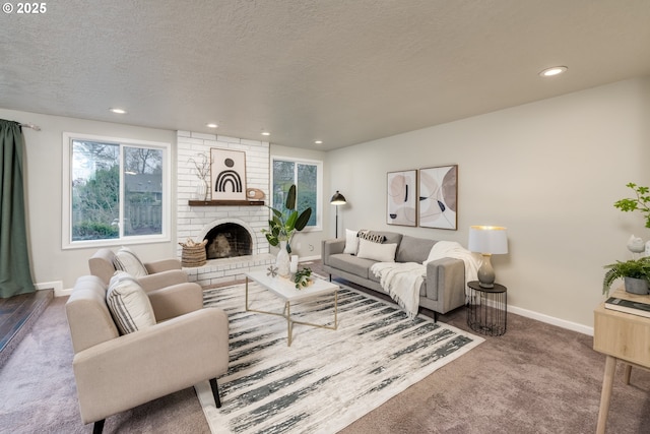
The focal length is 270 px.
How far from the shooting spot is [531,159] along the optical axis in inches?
123

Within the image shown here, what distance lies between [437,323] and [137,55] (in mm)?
3751

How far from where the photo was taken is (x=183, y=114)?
3.62 meters

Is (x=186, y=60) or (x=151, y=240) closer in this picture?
(x=186, y=60)

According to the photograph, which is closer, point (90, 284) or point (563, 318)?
point (90, 284)

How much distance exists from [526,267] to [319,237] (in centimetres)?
397

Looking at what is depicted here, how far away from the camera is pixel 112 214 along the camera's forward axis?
13.8 ft

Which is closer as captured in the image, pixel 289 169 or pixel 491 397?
pixel 491 397

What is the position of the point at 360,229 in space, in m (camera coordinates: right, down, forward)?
(0.71, 0.25, 5.51)

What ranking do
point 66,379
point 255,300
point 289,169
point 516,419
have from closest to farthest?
1. point 516,419
2. point 66,379
3. point 255,300
4. point 289,169

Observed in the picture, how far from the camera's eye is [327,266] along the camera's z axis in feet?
14.7

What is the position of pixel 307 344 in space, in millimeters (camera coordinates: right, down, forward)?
(-166, 1186, 2539)

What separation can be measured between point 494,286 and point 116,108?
16.0ft

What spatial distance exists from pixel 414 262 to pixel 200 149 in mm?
3963

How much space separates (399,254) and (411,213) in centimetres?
72

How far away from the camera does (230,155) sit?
16.3 ft

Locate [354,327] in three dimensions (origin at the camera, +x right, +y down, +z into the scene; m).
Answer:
(0.32, 1.17, 2.86)

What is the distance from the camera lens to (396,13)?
1654mm

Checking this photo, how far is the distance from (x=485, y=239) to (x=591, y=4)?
6.38 feet

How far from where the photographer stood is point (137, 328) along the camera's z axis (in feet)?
5.26

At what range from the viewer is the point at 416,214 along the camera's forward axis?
4.37 metres

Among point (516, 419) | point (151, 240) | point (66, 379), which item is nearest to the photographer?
point (516, 419)

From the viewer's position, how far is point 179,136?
14.7ft
